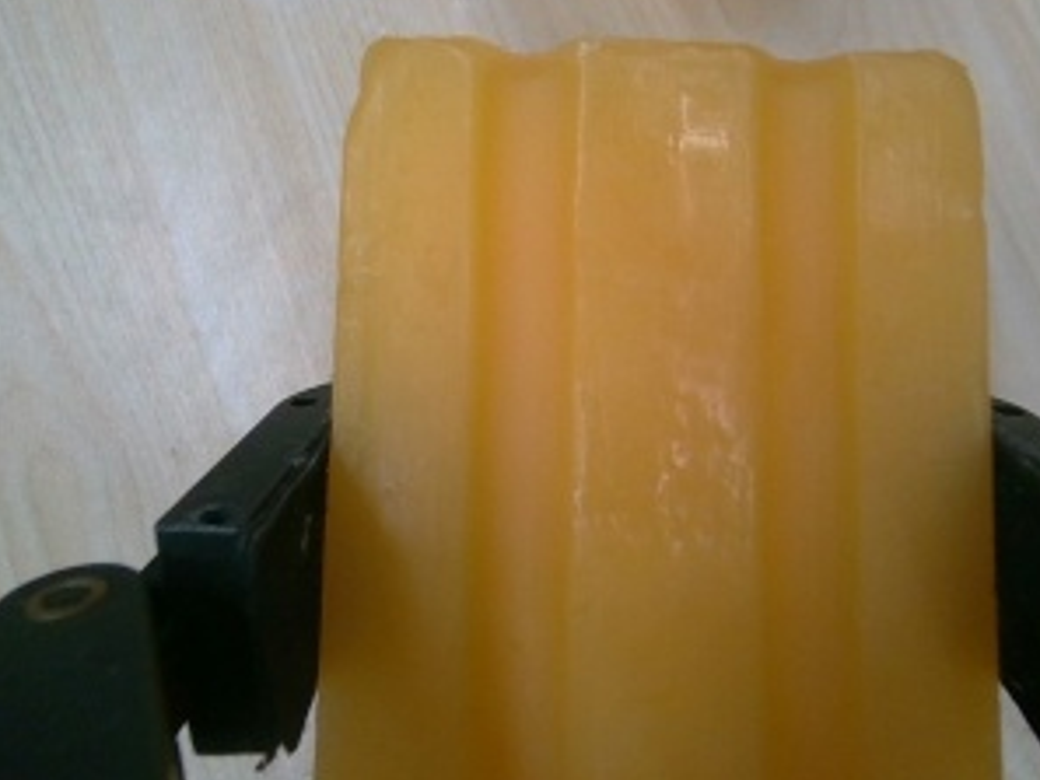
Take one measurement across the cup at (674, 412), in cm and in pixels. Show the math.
True span ≈ 6.8 cm
Edges: (334, 412), (989, 412)
Span in the image = 989 - 334 = 655 px
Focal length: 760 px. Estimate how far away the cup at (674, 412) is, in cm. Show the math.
Distance = focal length * true span / span in the image = 760 * 6.8 / 655 = 7.9 cm
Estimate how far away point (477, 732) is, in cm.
7.4
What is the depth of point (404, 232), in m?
0.08
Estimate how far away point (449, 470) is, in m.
0.08
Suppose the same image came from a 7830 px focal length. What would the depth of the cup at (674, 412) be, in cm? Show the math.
Distance = focal length * true span / span in the image = 7830 * 6.8 / 655 = 81.3 cm
